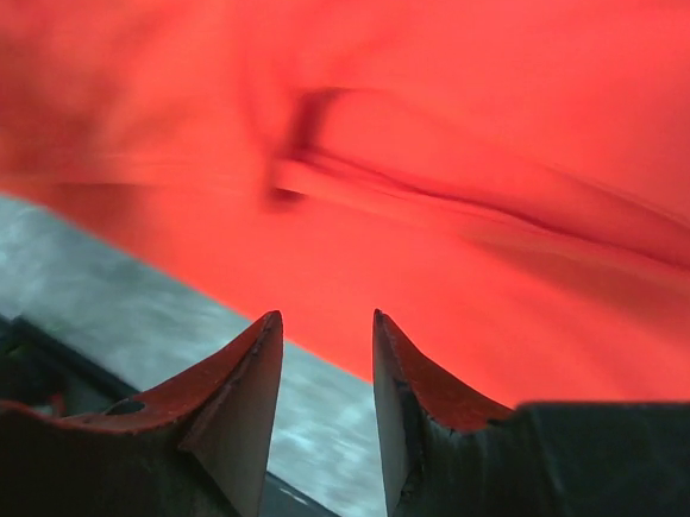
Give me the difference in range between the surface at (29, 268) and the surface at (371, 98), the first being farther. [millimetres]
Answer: By about 158 millimeters.
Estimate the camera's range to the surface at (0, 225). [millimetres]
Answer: I'd estimate 341 millimeters.
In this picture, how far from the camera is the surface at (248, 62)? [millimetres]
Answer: Looks like 207 millimeters.
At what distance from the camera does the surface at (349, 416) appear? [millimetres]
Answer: Depth: 271 millimeters.
